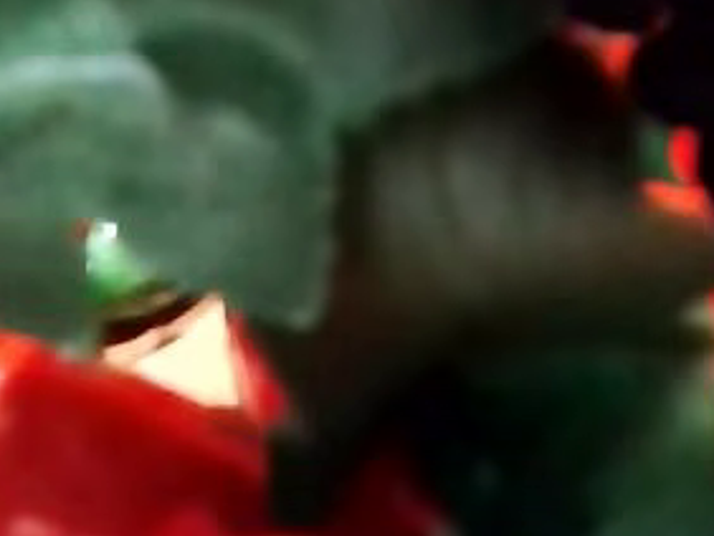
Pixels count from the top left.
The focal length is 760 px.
Input: Depth of the spot at pixel <558, 152> from the viewer? Measure in mm. Number only.
Output: 97
Input: In three-dimensional space, how far apart are the spot at pixel <431, 198> and the spot at pixel <684, 299>? Measure in mm. Number only.
Output: 37
Input: What's the distance from my viewpoint to the spot at pixel <203, 31>? Measure in mm. Number only.
Output: 93
Input: I'd like the distance from the camera to the spot at pixel <684, 299>. Measure in mm. Number only.
Output: 100
